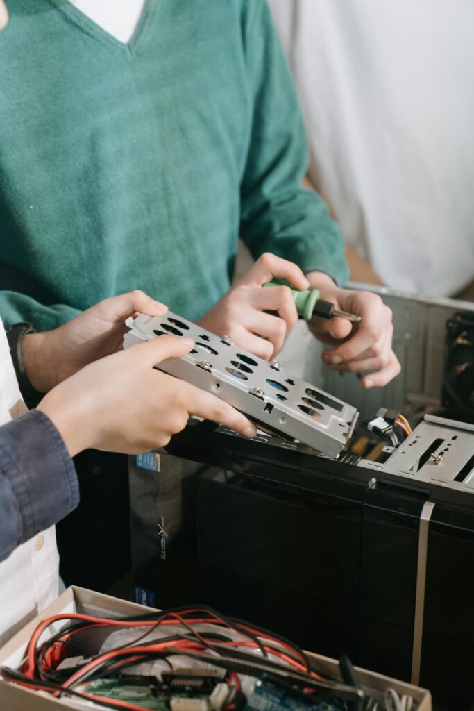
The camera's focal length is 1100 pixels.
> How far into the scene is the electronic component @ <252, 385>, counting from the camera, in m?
0.848 m.
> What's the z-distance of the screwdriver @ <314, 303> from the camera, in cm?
102.6 cm.
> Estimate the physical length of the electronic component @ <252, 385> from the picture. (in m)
0.192 m.
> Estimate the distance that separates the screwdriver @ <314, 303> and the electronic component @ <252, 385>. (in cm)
20.1 cm.
